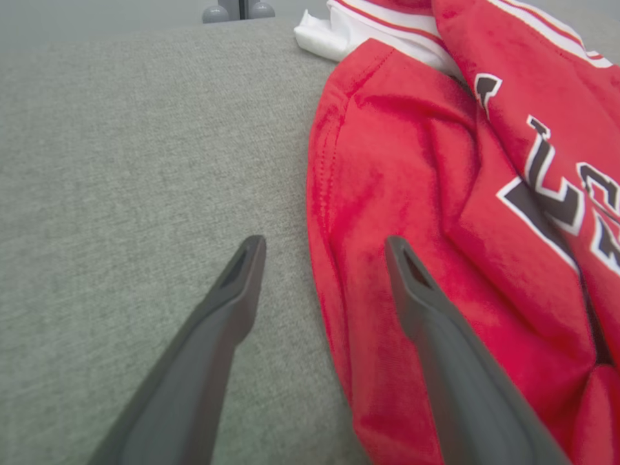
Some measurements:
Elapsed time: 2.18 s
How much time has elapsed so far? The elapsed time is 2.18 s.
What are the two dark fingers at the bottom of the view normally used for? Gripping and picking up objects
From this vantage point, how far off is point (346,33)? 0.176 m
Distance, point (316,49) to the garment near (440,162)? 0.101 m
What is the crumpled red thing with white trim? It is a red garment that looks like a sports jersey.
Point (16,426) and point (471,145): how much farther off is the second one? 0.052 m
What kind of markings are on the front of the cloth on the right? It has white and black lettering on it.
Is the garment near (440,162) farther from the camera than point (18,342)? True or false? true
